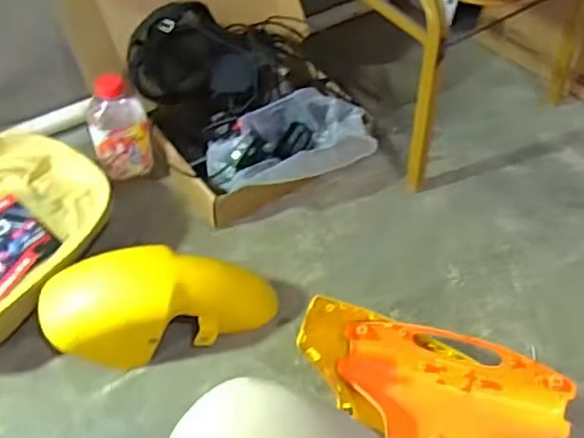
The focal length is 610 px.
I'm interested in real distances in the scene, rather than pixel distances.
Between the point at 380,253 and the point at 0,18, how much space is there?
30.33 inches

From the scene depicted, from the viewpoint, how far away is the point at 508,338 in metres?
0.957

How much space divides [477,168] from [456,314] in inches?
13.51

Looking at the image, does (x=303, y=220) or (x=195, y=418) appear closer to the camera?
(x=195, y=418)

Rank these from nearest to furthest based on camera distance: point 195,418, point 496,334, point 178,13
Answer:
point 195,418 < point 496,334 < point 178,13

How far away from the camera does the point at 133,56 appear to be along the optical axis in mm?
1090

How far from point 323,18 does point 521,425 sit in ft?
3.215

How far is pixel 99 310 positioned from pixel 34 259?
0.173 m

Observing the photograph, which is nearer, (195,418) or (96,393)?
(195,418)

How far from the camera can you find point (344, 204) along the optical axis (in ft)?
3.668

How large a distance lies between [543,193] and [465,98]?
32.7 centimetres

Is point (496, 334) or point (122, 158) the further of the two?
point (122, 158)

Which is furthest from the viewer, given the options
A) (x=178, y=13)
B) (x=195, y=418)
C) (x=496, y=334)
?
(x=178, y=13)

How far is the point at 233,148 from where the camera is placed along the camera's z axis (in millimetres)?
1073

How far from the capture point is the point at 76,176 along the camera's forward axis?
1049 millimetres

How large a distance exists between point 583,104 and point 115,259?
3.457ft

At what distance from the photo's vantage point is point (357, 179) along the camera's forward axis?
1149mm

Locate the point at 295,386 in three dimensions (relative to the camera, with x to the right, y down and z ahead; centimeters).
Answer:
(0.7, 24.5, 91.6)

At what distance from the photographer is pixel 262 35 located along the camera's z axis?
1190 mm

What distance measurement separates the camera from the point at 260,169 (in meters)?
1.060

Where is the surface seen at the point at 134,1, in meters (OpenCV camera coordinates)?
(-0.284, -0.394, 1.098)

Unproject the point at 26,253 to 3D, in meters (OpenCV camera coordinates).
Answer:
(-0.407, 0.052, 0.964)

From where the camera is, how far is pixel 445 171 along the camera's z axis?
1180 mm
